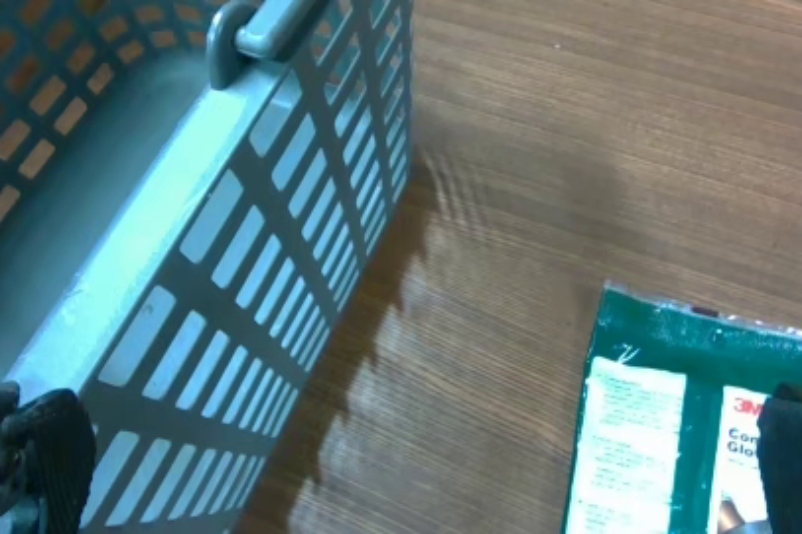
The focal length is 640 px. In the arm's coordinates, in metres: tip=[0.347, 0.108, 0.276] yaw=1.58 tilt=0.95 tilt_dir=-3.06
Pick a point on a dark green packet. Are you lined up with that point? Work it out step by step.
Dark green packet: pixel (686, 367)
Going straight down, the gripper lands at: (475, 508)
Gap right in the picture ≈ 0.124 m
Gap up in the picture ≈ 0.073 m
Picture right, in the arm's axes = (cos(yaw), sin(yaw)) = (cos(1.58), sin(1.58)) = (-0.009, 1.000)
Picture up, in the arm's axes = (-sin(yaw), cos(yaw)) = (-1.000, -0.009)
Move = gap right * picture right + gap up * picture up = 0.124 * (-0.009, 1.000) + 0.073 * (-1.000, -0.009) = (-0.074, 0.123) m
Goal = tip + move = (0.347, 0.108) + (-0.074, 0.123) = (0.273, 0.231) m
Length of the move = sqrt((-0.074)^2 + 0.123^2) = 0.144 m
Lined up (within 0.02 m)? 0.144 >= 0.02, so no
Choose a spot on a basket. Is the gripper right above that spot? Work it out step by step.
Basket: pixel (103, 30)
Going straight down, the gripper lands at: (475, 508)
Gap right in the picture ≈ -0.241 m
Gap up in the picture ≈ 0.288 m
Picture right, in the arm's axes = (cos(yaw), sin(yaw)) = (cos(1.58), sin(1.58)) = (-0.009, 1.000)
Picture up, in the arm's axes = (-sin(yaw), cos(yaw)) = (-1.000, -0.009)
Move = gap right * picture right + gap up * picture up = -0.241 * (-0.009, 1.000) + 0.288 * (-1.000, -0.009) = (-0.286, -0.244) m
Goal = tip + move = (0.347, 0.108) + (-0.286, -0.244) = (0.061, -0.136) m
Length of the move = sqrt((-0.286)^2 + (-0.244)^2) = 0.376 m
Lined up (within 0.02 m)? 0.376 >= 0.02, so no
